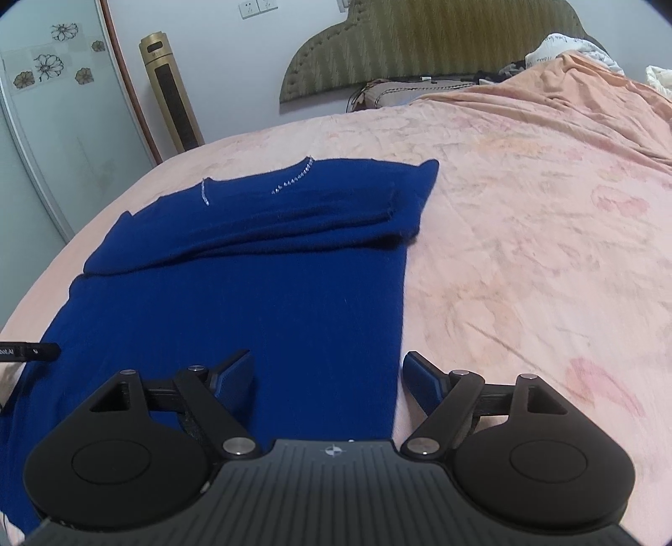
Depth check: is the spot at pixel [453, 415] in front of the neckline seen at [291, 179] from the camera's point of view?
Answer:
Yes.
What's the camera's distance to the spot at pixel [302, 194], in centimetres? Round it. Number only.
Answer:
32
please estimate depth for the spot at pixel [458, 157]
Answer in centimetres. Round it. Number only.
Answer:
36
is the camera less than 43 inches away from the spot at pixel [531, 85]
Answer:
Yes.
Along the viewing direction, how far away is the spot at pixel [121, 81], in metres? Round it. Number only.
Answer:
1.10
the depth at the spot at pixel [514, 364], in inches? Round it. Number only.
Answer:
6
